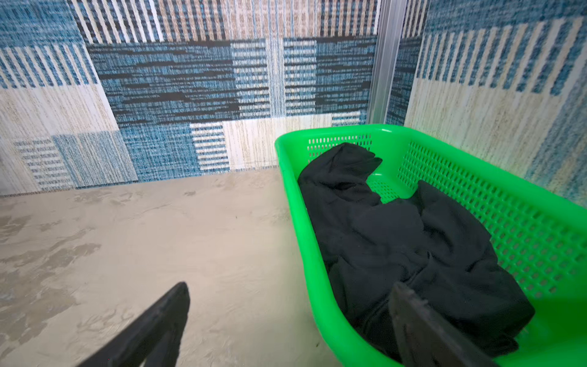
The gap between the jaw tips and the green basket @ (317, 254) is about 66 millimetres.
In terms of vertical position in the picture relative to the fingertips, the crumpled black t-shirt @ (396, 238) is further up.
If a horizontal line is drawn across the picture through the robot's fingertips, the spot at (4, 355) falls below it.
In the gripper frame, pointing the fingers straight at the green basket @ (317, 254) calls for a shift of 23 millimetres right and 29 millimetres down.
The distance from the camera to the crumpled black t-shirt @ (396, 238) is 224 millimetres.
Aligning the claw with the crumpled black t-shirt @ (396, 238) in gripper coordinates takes 119 millimetres right and 64 millimetres down.
